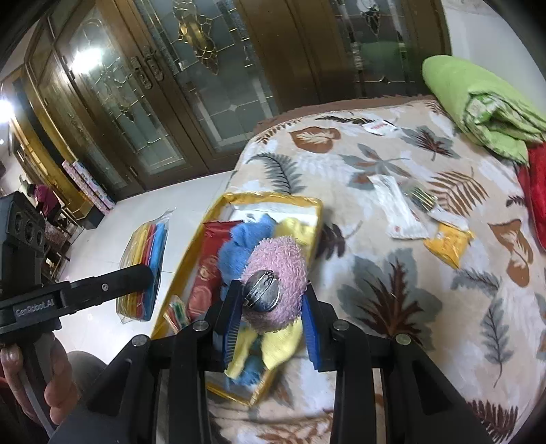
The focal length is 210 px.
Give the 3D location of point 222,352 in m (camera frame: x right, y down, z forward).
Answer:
(-0.018, 0.046, 0.069)

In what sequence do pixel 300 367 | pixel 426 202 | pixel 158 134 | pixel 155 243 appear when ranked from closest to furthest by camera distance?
1. pixel 155 243
2. pixel 300 367
3. pixel 426 202
4. pixel 158 134

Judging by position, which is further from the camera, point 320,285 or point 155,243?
point 320,285

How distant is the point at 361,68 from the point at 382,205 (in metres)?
0.887

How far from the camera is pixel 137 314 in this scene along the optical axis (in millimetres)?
125

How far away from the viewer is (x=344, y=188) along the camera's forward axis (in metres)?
0.345

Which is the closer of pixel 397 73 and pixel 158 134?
pixel 397 73

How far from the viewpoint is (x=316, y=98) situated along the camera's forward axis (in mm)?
897

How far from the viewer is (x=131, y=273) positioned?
125 millimetres

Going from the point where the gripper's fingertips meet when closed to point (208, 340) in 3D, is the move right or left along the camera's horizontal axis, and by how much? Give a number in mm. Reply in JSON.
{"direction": "left", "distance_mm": 26}

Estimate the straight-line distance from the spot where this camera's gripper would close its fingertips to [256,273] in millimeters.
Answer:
20

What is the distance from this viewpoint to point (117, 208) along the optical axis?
1877mm

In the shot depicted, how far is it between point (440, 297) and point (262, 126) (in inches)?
27.49

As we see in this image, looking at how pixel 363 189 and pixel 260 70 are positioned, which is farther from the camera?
pixel 260 70

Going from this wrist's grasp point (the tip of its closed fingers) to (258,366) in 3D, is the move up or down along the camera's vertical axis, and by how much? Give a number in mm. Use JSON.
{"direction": "down", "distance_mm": 115}

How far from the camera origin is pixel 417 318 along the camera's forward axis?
196 millimetres

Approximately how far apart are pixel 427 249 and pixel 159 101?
1501 millimetres

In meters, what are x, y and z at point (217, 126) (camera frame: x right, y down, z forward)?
(-0.325, -0.648, 1.162)

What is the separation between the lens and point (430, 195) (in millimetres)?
268

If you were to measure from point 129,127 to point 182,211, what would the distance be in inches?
33.63

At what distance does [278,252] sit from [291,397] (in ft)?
0.656

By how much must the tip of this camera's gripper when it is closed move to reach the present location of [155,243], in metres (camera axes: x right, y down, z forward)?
(-0.092, -0.027, 0.020)

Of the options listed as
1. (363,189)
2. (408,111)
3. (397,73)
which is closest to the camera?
(363,189)

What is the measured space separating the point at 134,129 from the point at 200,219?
95.9cm

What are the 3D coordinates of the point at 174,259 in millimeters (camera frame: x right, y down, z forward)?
(-514, 151, 1036)

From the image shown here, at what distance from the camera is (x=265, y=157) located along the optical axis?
19.64 inches

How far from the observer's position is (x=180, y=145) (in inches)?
51.60
